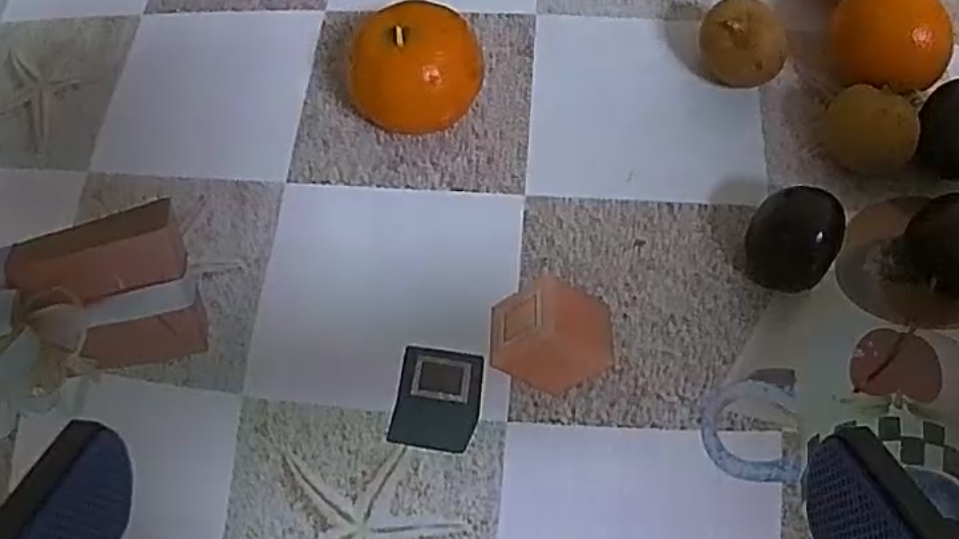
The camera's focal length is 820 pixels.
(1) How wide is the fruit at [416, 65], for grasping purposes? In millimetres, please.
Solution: 36 millimetres
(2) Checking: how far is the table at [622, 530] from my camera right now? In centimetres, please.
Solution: 17.1 centimetres
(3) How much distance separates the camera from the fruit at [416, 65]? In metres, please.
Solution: 0.203 metres
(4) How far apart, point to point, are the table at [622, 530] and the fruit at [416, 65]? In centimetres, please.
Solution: 12.2 centimetres
